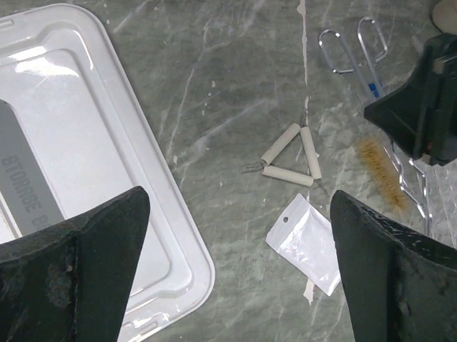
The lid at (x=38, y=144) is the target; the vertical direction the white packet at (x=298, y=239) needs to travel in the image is up.
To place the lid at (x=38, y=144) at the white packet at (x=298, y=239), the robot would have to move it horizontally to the right in the image.
